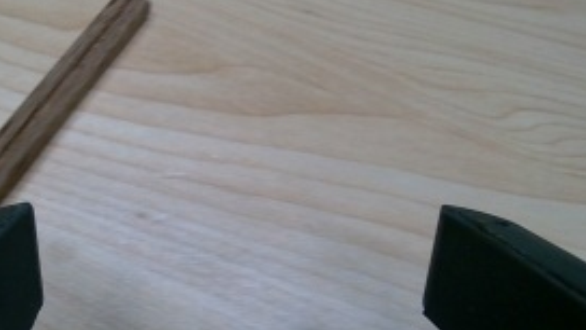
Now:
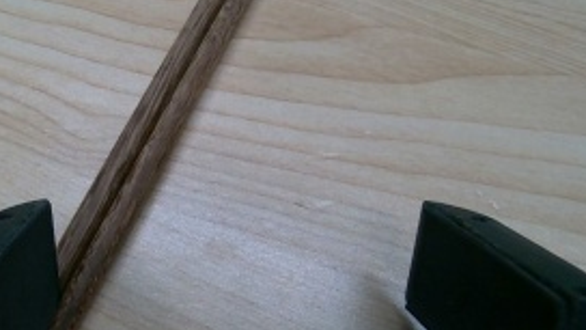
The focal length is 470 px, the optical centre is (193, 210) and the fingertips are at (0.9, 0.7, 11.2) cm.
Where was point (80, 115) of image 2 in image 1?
out of view
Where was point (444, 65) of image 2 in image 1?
[294, 103]
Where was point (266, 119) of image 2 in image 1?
[126, 140]
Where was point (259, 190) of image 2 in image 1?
[106, 202]
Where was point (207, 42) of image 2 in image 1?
[78, 68]
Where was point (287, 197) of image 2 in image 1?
[131, 209]
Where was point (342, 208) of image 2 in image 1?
[177, 221]
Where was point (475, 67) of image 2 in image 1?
[320, 106]
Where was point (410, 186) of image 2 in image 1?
[241, 205]
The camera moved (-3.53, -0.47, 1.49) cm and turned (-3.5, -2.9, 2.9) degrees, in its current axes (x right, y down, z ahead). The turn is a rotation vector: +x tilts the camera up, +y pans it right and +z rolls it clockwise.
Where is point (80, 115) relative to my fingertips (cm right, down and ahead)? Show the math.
Same point in image 1: out of view, so can't triangulate
Depth by eye: about 13.3 cm
Right of the camera = (x - centre x) * depth / focal length = (80 - 193) * 13.3 / 470 = -3.2 cm
Down from the camera = (y - centre y) * depth / focal length = (115 - 210) * 13.3 / 470 = -2.7 cm
From the fingertips = (right, down, depth) - fingertips = (-3.2, -2.7, 13.3) - (0.9, 0.7, 11.2) = (-4.1, -3.4, 2.1) cm
If I closed now, would that point be between the fingertips? no
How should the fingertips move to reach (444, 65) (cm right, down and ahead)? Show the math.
Same point in image 1: (294, 103)
Lens distortion: small
Corrected for the turn = (294, 103) rotated by (3.5, 2.9, -2.9) degrees = (315, 65)
Shift in x = 315 - 444 = -129 px
Pixels from centre = 315 - 193 = 122 px
Depth = (focal length * move right - pixels from centre * move ahead) / shift = (470 * (-3.53) - 122 * 1.49) / (-129) = (-1659.1 - 181.78) / (-129) = -1840.88 / (-129) = 14.3 cm
Right of the camera = (x - centre x) * depth / focal length = (444 - 193) * 14.3 / 470 = 7.6 cm
Down from the camera = (y - centre y) * depth / focal length = (65 - 210) * 14.3 / 470 = -4.4 cm
From the fingertips = (right, down, depth) - fingertips = (7.6, -4.4, 14.3) - (0.9, 0.7, 11.2) = (6.7, -5.1, 3.1) cm
If I closed now, would that point be between the fingertips? no
